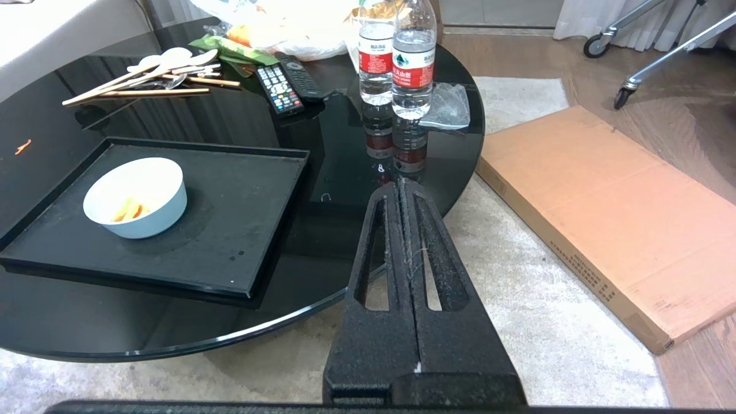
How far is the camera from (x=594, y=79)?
1541 mm

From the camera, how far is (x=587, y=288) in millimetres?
883

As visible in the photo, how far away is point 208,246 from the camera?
464 mm

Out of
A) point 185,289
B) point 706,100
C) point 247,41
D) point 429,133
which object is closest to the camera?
point 185,289

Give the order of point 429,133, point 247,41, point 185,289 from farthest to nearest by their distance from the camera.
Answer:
point 247,41, point 429,133, point 185,289

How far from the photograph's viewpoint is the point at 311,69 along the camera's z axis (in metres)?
0.772

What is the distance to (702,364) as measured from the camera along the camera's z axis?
29.74 inches

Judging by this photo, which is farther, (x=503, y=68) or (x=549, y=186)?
(x=503, y=68)

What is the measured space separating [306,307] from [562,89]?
1.516 meters

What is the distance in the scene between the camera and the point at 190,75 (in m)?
0.779

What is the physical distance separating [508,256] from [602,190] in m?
0.342

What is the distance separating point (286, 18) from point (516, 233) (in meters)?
0.773

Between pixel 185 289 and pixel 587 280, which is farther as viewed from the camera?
pixel 587 280

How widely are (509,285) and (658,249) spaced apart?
389 millimetres

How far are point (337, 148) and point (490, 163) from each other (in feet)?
2.213

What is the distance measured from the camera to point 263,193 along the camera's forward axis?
1.712ft

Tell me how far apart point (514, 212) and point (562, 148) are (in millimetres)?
284

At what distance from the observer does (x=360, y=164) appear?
1.840ft

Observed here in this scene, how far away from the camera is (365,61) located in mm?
612

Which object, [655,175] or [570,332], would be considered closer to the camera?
[570,332]

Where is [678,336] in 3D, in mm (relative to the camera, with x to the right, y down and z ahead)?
(645, 267, 761)

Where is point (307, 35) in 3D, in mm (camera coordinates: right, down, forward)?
(-125, -355, 754)

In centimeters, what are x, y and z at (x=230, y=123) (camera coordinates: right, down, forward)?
(-24.5, -15.1, 65.4)
